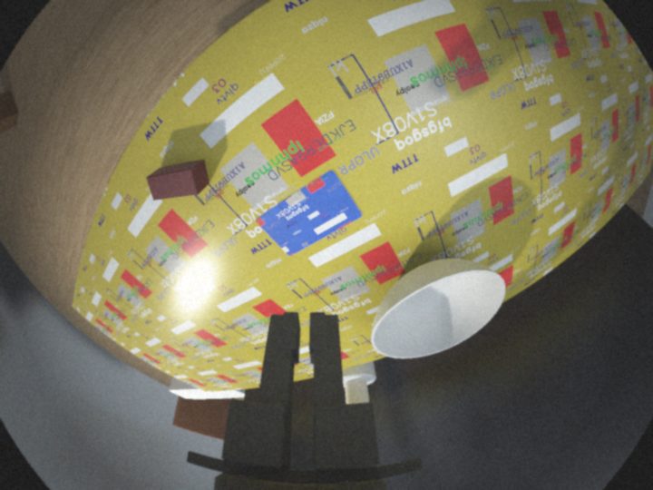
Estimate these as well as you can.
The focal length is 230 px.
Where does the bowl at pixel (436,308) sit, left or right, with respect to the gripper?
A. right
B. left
A

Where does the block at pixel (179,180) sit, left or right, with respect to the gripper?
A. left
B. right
A

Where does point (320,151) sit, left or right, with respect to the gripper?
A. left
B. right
B

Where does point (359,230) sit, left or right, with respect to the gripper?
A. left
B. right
B

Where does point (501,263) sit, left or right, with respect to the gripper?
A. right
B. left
A

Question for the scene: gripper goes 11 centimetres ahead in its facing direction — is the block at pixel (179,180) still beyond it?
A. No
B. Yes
A

